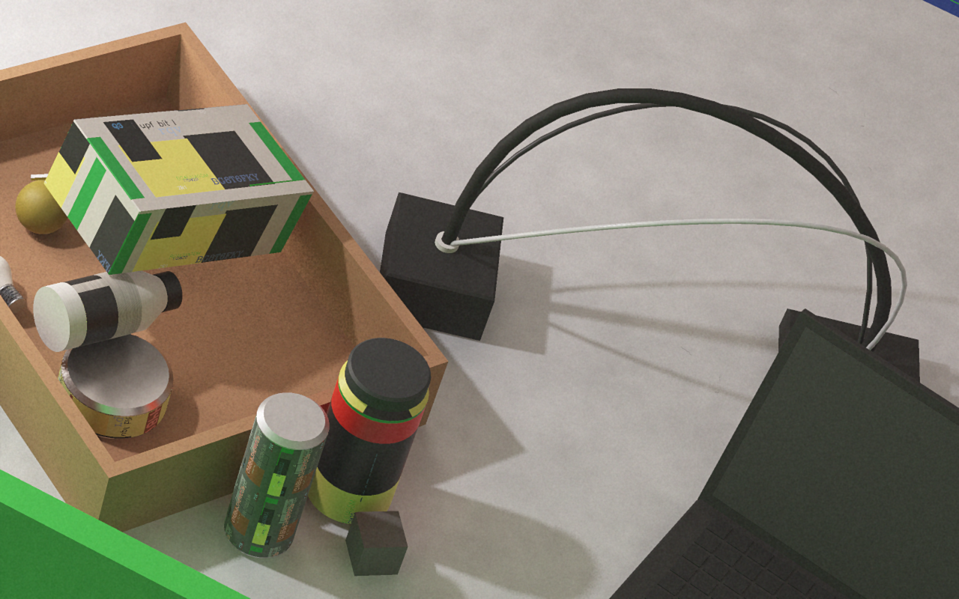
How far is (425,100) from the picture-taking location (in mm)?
2698

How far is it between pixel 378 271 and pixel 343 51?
1.125ft

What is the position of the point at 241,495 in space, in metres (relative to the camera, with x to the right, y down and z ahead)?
(-0.173, 0.142, 2.271)

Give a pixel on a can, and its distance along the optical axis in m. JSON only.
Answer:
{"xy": [276, 475], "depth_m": 2.237}

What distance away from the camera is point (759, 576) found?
2.402m

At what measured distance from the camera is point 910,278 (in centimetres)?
269.6

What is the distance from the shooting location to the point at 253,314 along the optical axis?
8.108 ft

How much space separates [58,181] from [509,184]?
44.4 cm

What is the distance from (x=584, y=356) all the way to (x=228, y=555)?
1.259 ft

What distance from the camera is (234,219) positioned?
2.385m

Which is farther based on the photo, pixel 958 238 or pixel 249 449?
pixel 958 238

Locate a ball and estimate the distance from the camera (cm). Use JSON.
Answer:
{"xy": [39, 209], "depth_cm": 244.3}

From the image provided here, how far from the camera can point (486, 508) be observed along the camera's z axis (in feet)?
7.864

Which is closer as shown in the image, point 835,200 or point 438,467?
point 438,467

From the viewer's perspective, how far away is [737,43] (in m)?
2.856

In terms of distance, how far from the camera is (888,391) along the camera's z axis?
2.340m

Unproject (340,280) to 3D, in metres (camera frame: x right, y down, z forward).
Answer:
(-0.110, -0.015, 2.465)

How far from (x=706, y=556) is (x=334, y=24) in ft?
2.065

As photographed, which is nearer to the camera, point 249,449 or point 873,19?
point 249,449
